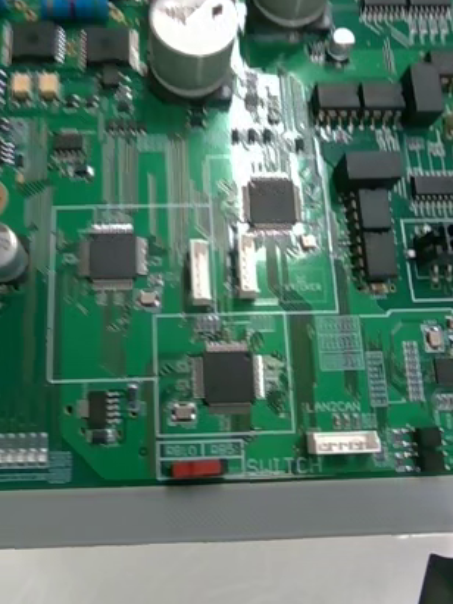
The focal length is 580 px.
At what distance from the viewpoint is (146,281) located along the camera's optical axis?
11.3 centimetres

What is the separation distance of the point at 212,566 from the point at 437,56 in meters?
0.213

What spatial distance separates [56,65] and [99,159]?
0.080 feet

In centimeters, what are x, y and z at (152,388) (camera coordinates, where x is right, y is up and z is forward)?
(-1.4, -1.6, 11.0)

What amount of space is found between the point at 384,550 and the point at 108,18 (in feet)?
0.784

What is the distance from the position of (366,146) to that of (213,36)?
0.133 feet

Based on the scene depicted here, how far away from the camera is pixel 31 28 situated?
0.393 feet

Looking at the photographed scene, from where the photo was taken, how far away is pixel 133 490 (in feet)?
0.346

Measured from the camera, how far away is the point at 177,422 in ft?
0.357

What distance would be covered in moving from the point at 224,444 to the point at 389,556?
0.615 ft

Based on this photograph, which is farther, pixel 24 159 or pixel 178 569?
pixel 178 569

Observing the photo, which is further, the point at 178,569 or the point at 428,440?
the point at 178,569

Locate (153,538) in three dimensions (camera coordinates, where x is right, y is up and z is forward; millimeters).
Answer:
(-13, -43, 104)

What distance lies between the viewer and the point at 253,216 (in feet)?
0.385

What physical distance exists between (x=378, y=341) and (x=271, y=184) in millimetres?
38

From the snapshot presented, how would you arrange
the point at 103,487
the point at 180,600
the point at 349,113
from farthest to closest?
the point at 180,600 → the point at 349,113 → the point at 103,487

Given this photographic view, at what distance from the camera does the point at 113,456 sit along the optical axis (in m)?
0.106

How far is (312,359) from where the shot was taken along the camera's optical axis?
0.115 m

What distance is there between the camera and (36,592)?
23.7cm

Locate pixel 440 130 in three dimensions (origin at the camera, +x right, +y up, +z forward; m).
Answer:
(0.047, 0.038, 0.130)

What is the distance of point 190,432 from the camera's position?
0.357 ft

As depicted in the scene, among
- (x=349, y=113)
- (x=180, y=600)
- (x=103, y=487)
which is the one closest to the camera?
(x=103, y=487)
